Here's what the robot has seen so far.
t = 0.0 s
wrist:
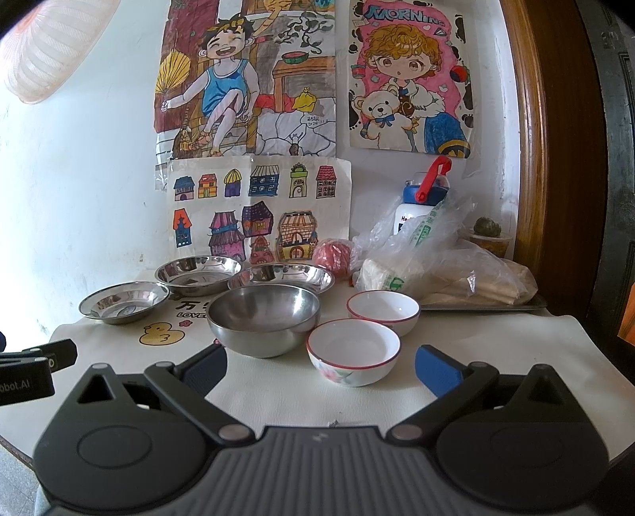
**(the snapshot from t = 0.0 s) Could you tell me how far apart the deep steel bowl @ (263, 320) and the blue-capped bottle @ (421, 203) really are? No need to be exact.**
32 cm

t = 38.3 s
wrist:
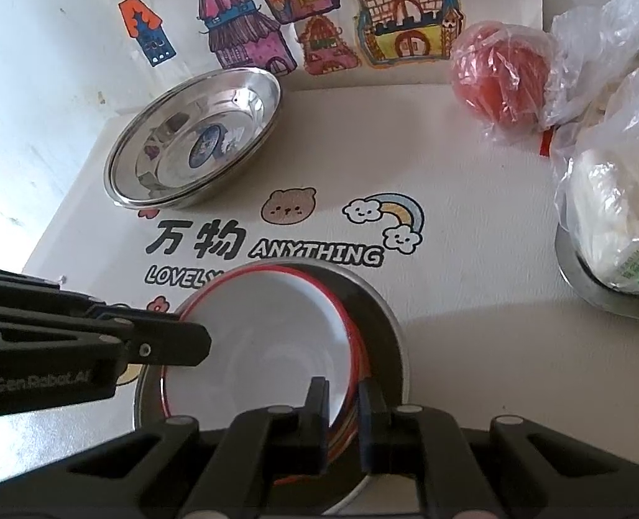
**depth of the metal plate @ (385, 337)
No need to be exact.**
19 cm

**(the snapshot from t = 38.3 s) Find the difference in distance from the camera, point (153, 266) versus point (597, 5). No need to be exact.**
11 cm

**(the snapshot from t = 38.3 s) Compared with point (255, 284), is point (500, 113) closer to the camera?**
no

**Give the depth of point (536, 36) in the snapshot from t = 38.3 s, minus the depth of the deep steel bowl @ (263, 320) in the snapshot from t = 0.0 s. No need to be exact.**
-9 cm

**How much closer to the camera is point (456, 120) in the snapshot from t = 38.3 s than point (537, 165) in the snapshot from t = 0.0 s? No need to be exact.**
10 cm

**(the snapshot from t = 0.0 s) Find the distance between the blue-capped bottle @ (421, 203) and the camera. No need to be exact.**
47 cm

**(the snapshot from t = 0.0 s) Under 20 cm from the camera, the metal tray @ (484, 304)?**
no

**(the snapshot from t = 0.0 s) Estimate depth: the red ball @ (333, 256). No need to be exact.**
51 cm

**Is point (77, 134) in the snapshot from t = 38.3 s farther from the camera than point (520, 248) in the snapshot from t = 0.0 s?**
yes

